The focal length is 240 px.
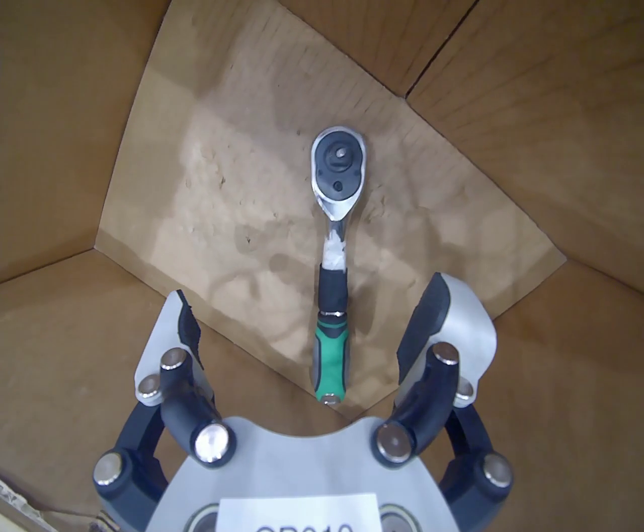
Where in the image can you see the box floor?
(227,201)

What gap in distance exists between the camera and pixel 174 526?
0.050m

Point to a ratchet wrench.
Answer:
(336, 166)
